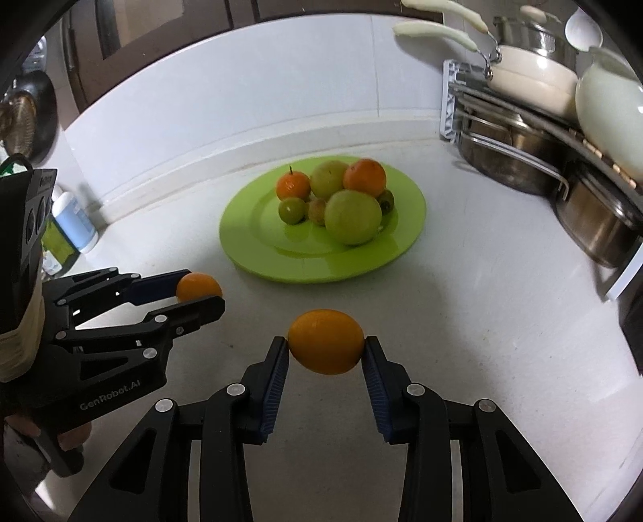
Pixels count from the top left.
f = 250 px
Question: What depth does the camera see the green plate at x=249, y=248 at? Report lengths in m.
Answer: 0.225

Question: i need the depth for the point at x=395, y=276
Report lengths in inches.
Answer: 7.9

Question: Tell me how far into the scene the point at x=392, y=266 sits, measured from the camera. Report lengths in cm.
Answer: 20.9

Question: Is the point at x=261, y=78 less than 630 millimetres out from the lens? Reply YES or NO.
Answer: YES

